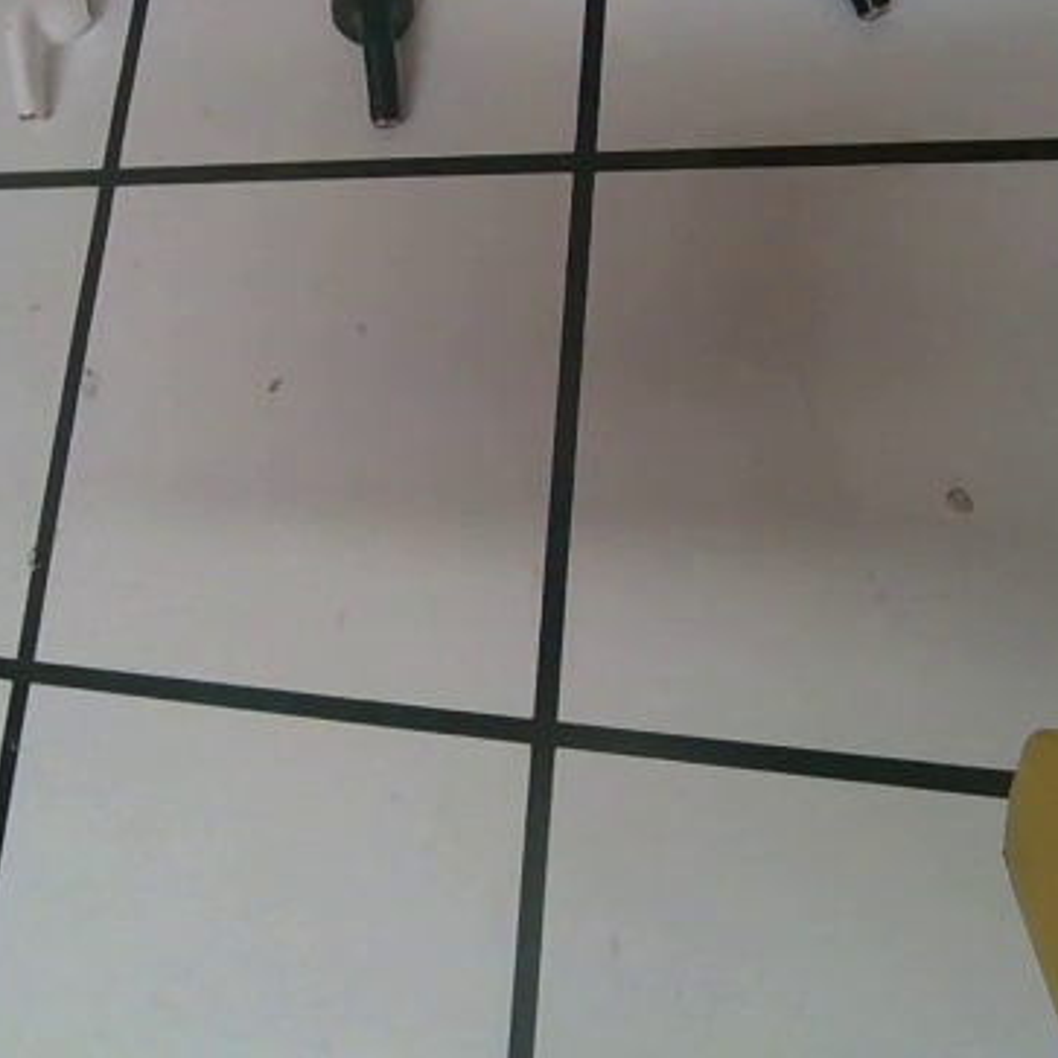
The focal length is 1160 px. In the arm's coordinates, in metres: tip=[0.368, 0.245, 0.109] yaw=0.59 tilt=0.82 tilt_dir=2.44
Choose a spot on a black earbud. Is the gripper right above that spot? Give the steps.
Black earbud: at (374, 10)
Spot straight below the gripper: (634, 775)
Error right in the picture ≈ -0.038 m
Error up in the picture ≈ 0.141 m
Picture right, in the arm's axes = (cos(yaw), sin(yaw)) = (cos(0.59), sin(0.59)) = (0.831, 0.556)
Picture up, in the arm's axes = (-sin(yaw), cos(yaw)) = (-0.556, 0.831)
Move = error right · picture right + error up · picture up = -0.038 · (0.831, 0.556) + 0.141 · (-0.556, 0.831) = (-0.110, 0.096) m
Goal = tip + move = (0.368, 0.245) + (-0.110, 0.096) = (0.258, 0.341) m
Length of the move = √((-0.110)² + 0.096²) = 0.146 m
Lined up (within 0.02 m)? 0.146 ≥ 0.02, so no
